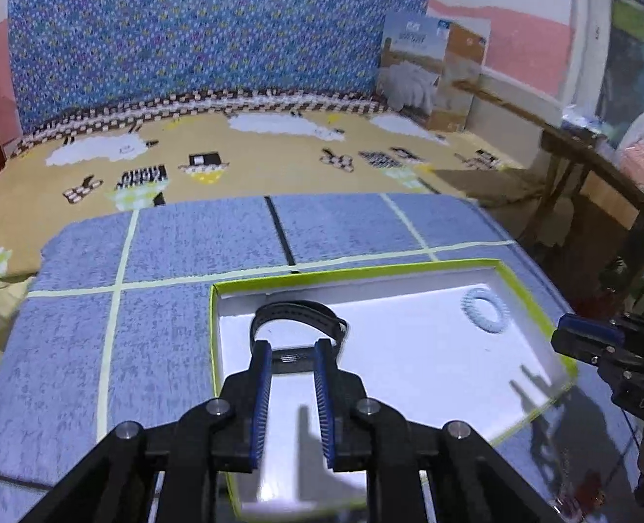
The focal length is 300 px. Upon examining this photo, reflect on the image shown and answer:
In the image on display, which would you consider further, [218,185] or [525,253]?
[218,185]

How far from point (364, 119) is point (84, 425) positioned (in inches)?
47.45

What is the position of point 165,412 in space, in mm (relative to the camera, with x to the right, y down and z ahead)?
(-94, 93, 149)

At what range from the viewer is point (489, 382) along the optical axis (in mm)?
202

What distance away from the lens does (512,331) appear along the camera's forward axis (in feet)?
0.816

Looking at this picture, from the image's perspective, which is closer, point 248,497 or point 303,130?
point 248,497

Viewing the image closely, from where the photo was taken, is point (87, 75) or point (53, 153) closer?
point (53, 153)

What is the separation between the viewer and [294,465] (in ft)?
0.462

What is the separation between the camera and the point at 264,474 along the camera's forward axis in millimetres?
133

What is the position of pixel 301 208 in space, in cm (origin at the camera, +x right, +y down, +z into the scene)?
(-2.4, -6.1, 34.3)

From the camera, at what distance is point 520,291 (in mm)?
254

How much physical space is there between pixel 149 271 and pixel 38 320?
0.381ft

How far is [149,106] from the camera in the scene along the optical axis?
0.903 meters

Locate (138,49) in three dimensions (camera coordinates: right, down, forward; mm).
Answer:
(-683, -849, 787)

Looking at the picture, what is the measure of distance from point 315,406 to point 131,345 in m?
0.136

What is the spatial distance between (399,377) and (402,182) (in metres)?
0.519

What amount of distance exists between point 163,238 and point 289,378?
0.623 feet

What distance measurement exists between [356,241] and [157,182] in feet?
1.289

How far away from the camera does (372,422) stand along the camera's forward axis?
0.232 feet

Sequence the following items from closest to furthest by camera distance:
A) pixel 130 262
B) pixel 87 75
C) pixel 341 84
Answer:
pixel 130 262
pixel 87 75
pixel 341 84

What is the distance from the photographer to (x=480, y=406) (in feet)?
0.606

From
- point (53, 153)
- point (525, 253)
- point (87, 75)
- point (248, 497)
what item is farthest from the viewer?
point (87, 75)

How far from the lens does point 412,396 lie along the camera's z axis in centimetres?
18.7
